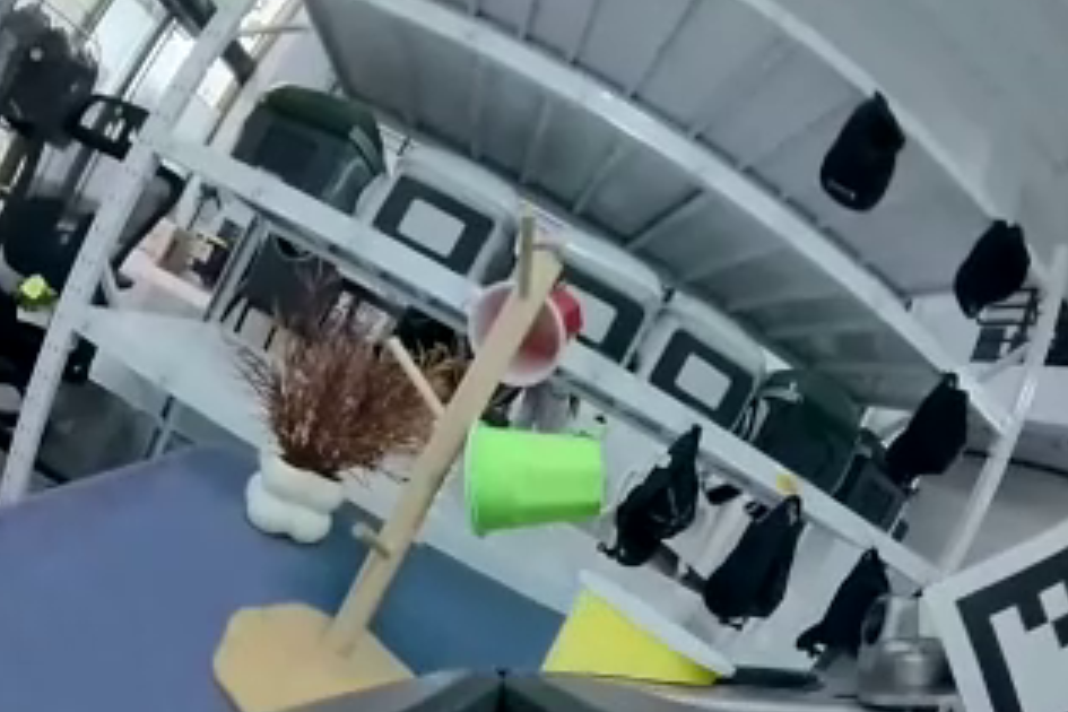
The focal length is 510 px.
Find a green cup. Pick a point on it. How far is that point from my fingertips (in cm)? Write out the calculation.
Where the fingertips would meet: pixel (527, 660), depth ≈ 11.0 cm
Green cup: pixel (527, 479), depth ≈ 29.1 cm
Ahead = object depth − fingertip depth = 29.1 − 11.0 = 18.1 cm
Right of the fingertips ≈ 1.2 cm
Down from the fingertips ≈ -2.2 cm
Distance = √(ahead² + right² + down²) = √(18.1² + 1.2² + (-2.2)²) = 18.3 cm
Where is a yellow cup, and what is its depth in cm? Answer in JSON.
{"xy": [618, 635], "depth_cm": 17.1}
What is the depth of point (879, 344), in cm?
104.4
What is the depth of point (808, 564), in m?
1.346
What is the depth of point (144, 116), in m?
1.278
